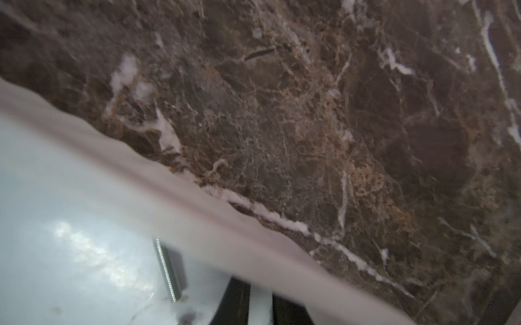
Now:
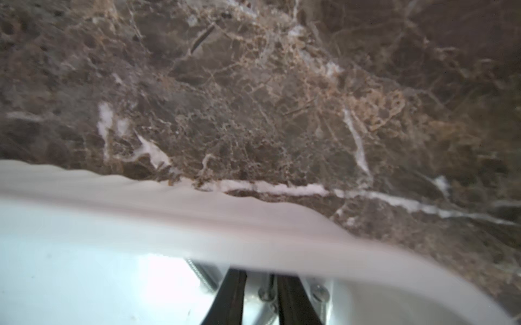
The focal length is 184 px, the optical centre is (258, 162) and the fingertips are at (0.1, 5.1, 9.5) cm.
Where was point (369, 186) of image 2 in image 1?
[340, 239]
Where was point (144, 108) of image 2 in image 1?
[176, 84]
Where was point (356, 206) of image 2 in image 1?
[325, 252]
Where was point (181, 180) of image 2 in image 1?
[184, 173]
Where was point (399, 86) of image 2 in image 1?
[384, 171]
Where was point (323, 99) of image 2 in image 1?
[333, 156]
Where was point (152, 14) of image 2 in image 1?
[223, 4]
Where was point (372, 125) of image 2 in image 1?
[357, 192]
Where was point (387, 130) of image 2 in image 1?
[366, 200]
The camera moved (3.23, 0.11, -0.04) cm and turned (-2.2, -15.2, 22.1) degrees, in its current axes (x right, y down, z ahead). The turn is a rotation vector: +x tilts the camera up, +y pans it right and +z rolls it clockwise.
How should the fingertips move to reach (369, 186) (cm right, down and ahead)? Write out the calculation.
Match in image 1: (340, 239)
Lens distortion: small
Without the rotation = (340, 239) rotated by (2.2, 15.2, -22.1) degrees = (434, 192)
Parallax in x = 434 − 369 = 65 px
Pixels from centre = 434 − 258 = 176 px
Depth = (focal length × move right − pixels from centre × move ahead) / parallax = (184 × 3.23 − 176 × (-0.04)) / 65 = (594.32 − (-7.04)) / 65 = 601.36 / 65 = 9.3 cm
Right of the camera = (x − centre x) × depth / focal length = (369 − 258) × 9.3 / 184 = 5.6 cm
Down from the camera = (y − centre y) × depth / focal length = (186 − 162) × 9.3 / 184 = 1.2 cm
From the fingertips = (right, down, depth) − fingertips = (5.6, 1.2, 9.3) − (0.1, 5.1, 9.5) = (5.5, -3.9, -0.2) cm
Between the fingers? no
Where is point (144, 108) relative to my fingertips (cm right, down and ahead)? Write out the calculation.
Match in image 1: (176, 84)
Lens distortion: small
Without the rotation = (176, 84) rotated by (2.2, 15.2, -22.1) degrees = (206, 108)
Parallax in x = 206 − 144 = 62 px
Pixels from centre = 206 − 258 = -52 px
Depth = (focal length × move right − pixels from centre × move ahead) / parallax = (184 × 3.23 − (-52) × (-0.04)) / 62 = (594.32 − 2.08) / 62 = 592.24 / 62 = 9.6 cm
Right of the camera = (x − centre x) × depth / focal length = (144 − 258) × 9.6 / 184 = -5.9 cm
Down from the camera = (y − centre y) × depth / focal length = (108 − 162) × 9.6 / 184 = -2.8 cm
From the fingertips = (right, down, depth) − fingertips = (-5.9, -2.8, 9.6) − (0.1, 5.1, 9.5) = (-6.0, -7.9, 0.1) cm
Between the fingers? no
